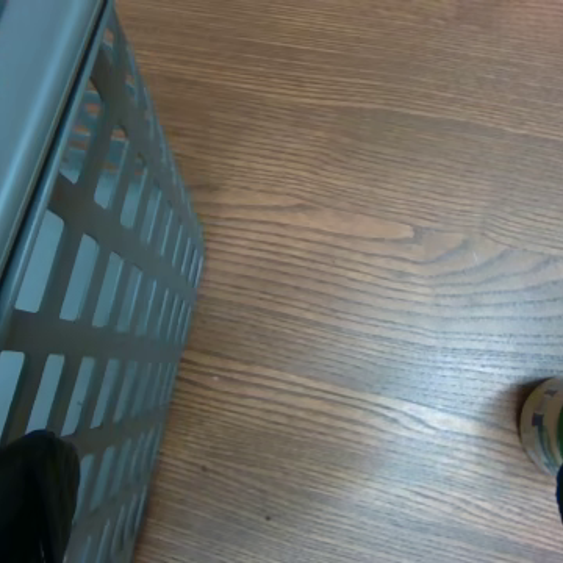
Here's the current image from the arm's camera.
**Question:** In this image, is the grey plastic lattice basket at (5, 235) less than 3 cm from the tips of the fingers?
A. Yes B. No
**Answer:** B

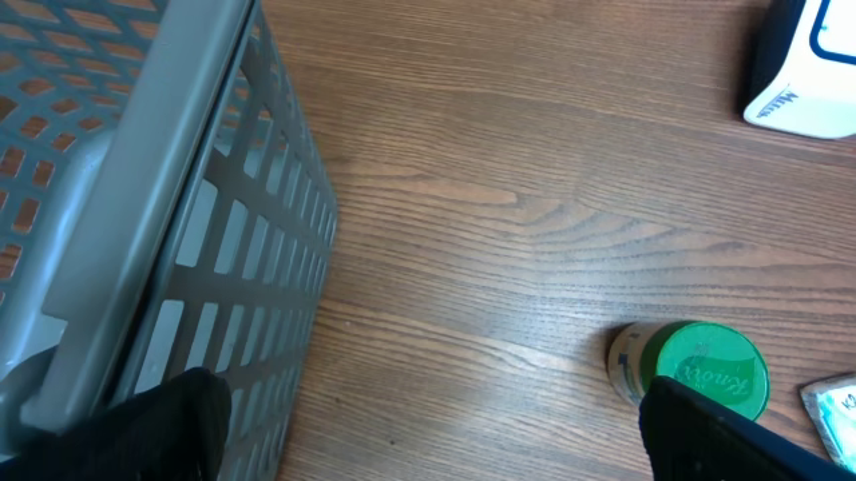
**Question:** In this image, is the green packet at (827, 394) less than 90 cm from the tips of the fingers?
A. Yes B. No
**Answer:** A

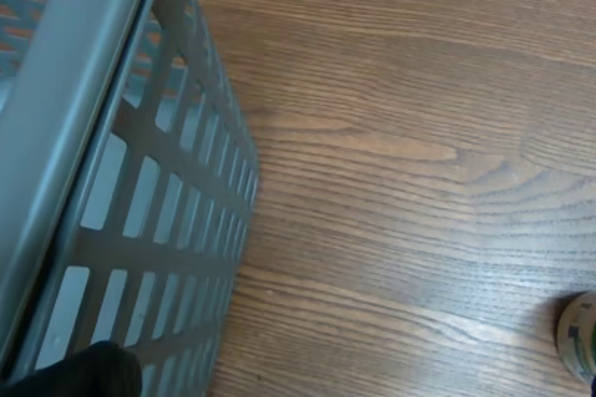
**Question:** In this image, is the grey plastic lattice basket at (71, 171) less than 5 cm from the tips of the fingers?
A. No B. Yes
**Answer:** A

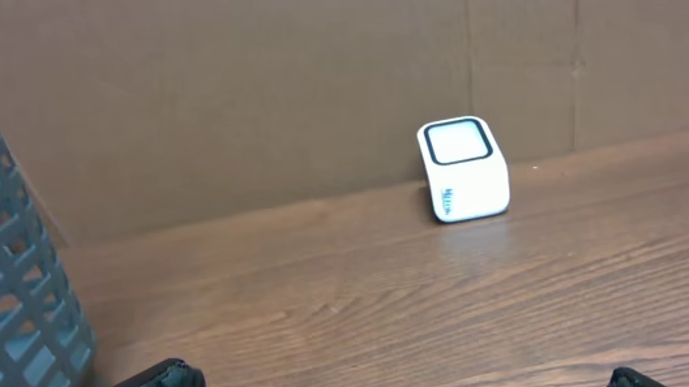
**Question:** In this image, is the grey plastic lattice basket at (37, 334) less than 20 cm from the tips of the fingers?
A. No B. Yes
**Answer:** A

